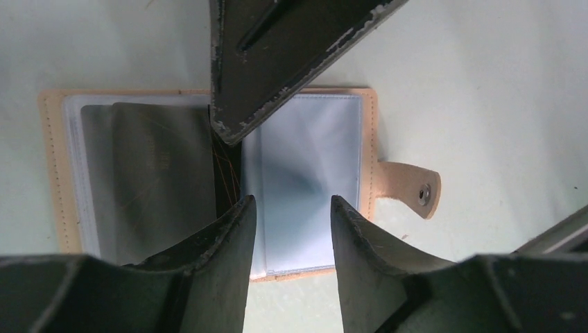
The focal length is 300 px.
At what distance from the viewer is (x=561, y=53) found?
0.181 m

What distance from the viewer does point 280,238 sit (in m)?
0.161

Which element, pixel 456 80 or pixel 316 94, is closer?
pixel 316 94

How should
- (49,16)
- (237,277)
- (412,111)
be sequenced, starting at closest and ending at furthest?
(237,277) < (49,16) < (412,111)

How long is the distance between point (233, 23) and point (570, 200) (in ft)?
0.811

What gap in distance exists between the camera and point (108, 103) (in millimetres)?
134

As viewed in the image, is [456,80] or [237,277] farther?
[456,80]

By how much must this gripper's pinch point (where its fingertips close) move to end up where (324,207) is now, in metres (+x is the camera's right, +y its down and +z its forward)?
(0.018, 0.004, 0.014)

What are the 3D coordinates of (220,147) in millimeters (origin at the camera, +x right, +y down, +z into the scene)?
(-36, -10, 142)

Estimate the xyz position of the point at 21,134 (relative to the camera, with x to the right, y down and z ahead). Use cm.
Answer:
(-12.3, -1.5, 13.2)

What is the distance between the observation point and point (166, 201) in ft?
0.462

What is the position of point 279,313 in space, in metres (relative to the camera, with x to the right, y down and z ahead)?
(-0.010, 0.086, 0.175)

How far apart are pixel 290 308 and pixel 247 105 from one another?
129mm

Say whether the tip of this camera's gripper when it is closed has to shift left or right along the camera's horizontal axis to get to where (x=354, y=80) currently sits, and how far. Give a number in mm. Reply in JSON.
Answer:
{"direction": "right", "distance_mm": 33}

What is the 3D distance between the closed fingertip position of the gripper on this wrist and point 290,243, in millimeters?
27

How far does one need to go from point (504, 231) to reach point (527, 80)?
3.83 inches

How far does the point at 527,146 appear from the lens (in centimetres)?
18.9

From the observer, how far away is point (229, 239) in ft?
0.302

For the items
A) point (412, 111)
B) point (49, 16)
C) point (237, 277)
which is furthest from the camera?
point (412, 111)

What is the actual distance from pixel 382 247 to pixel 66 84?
14.9 centimetres

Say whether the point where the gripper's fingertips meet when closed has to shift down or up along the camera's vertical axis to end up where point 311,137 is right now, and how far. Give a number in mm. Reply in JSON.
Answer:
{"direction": "up", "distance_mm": 33}

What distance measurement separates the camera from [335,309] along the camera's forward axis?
0.183 metres

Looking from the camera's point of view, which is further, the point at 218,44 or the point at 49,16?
the point at 49,16

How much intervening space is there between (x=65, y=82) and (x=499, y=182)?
24.6 centimetres

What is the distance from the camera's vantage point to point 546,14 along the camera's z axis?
0.573 ft

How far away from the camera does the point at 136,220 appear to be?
0.461 feet

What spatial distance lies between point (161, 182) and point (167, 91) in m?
0.043
